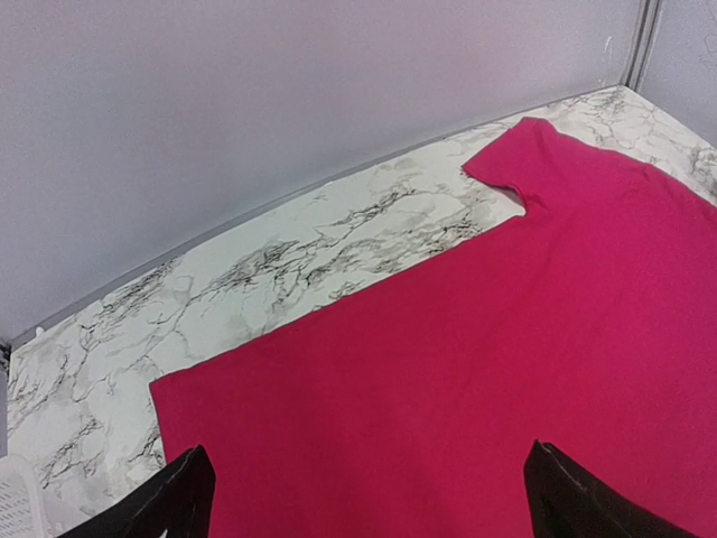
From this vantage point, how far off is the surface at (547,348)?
11.3 inches
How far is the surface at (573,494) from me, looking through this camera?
2.6 inches
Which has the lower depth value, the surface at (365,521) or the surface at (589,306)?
The surface at (365,521)
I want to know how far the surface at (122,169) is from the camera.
13.0 inches
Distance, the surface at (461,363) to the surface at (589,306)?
5.3 inches
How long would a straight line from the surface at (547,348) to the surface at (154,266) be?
16.9 inches
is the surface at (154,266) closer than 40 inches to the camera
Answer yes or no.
Yes
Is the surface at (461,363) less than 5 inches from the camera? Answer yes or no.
No
